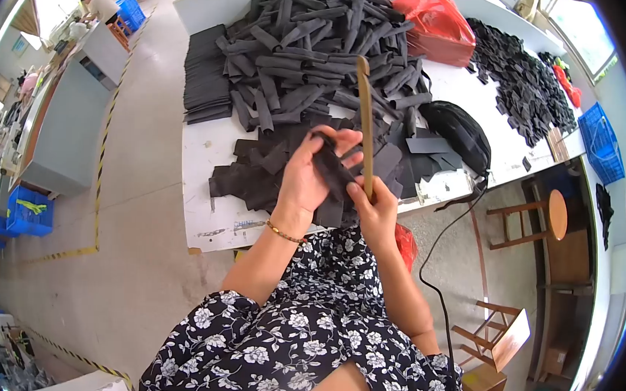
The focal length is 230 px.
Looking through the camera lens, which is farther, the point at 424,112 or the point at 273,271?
the point at 424,112

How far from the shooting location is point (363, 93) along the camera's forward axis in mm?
244

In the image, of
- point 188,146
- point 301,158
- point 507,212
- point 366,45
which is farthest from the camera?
point 507,212

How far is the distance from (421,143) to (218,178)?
1.816 feet

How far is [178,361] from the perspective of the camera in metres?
0.175

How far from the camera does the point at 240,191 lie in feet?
1.793

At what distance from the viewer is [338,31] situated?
51.6 centimetres

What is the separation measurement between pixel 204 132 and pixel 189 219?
264 millimetres

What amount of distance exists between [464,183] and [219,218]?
70.2 centimetres

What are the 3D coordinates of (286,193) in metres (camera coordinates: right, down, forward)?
(-0.039, -0.004, 0.339)

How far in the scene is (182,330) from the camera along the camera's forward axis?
21.3cm

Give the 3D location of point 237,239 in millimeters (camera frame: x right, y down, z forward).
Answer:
(-185, 109, 534)

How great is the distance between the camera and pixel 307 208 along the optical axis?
0.353 meters

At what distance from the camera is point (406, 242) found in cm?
116.6

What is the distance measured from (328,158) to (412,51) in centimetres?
67.2

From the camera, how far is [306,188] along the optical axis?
0.342m

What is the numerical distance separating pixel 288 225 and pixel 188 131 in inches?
20.09

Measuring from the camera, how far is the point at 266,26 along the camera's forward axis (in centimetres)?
54.5

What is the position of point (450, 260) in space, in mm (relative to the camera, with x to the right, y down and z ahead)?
(907, 419, 1260)

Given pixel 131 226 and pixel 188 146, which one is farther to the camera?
pixel 131 226

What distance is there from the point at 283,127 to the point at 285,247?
0.346 metres

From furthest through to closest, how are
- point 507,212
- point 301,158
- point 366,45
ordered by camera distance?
point 507,212, point 366,45, point 301,158

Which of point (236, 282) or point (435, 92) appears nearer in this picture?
point (236, 282)
